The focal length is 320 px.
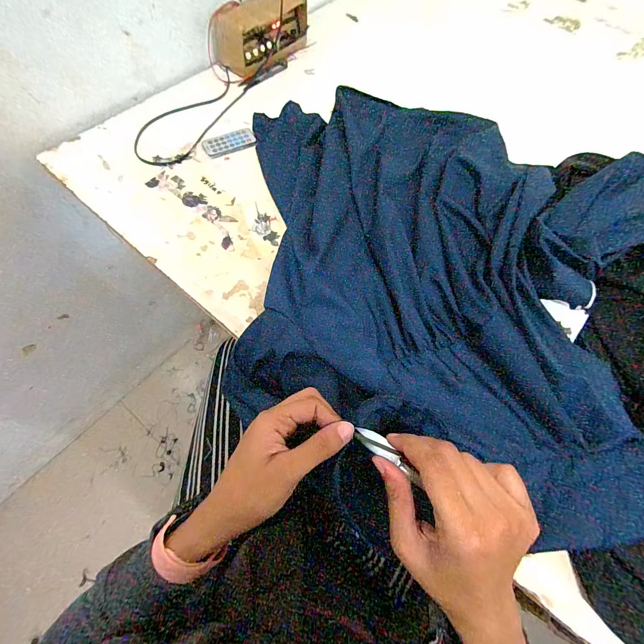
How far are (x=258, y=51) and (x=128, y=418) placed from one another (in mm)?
1069

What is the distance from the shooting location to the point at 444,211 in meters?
0.461

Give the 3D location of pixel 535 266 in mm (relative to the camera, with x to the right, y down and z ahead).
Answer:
(242, -63, 365)

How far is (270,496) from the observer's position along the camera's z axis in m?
0.234

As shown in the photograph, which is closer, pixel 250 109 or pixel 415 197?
pixel 415 197

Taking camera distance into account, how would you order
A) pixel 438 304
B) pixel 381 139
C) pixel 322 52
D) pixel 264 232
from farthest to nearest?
pixel 322 52, pixel 381 139, pixel 264 232, pixel 438 304

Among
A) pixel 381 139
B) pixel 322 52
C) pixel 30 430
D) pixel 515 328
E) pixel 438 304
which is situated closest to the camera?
pixel 515 328

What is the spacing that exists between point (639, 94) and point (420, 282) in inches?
29.27

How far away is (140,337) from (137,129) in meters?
0.664

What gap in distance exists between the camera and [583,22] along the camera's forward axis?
74.6cm

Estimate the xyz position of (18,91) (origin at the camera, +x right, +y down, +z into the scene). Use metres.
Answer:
(-0.423, -0.321, 0.450)

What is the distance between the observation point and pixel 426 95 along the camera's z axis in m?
0.641

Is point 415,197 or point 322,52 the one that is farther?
point 322,52

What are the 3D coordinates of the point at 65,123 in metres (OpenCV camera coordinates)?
(-0.406, -0.315, 0.512)

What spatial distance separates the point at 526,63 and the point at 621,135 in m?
0.276

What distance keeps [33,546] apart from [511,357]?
1.402 metres

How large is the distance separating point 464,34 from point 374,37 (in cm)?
22.4

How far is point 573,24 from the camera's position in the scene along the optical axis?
2.449ft

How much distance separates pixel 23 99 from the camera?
459 millimetres

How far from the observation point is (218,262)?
449 mm

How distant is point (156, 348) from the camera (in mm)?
1082

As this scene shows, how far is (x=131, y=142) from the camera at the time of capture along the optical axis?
1.723ft

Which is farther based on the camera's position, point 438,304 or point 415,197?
point 415,197
